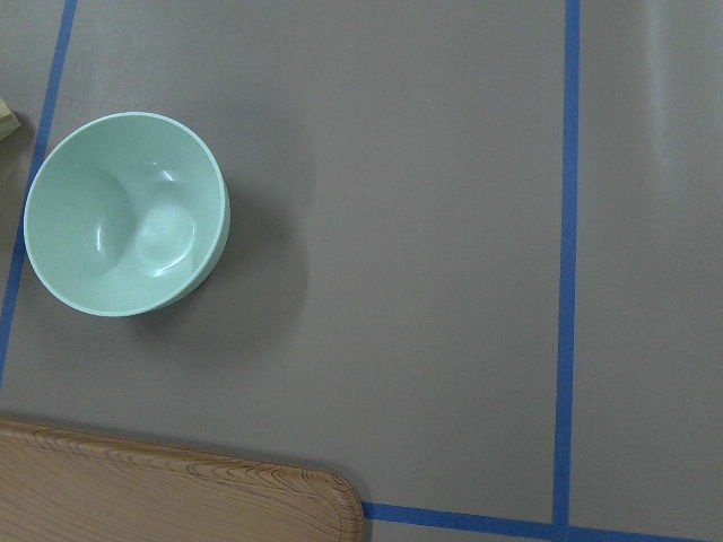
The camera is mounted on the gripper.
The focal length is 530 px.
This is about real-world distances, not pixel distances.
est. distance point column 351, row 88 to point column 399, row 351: 7.9 inches
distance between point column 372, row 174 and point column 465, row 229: 3.1 inches
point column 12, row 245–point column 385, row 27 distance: 13.0 inches
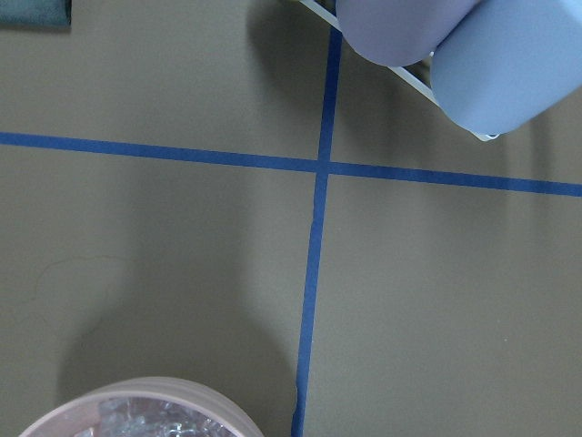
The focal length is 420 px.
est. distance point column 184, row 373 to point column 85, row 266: 4.8 inches
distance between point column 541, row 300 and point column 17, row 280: 17.1 inches
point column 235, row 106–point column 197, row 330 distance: 7.4 inches
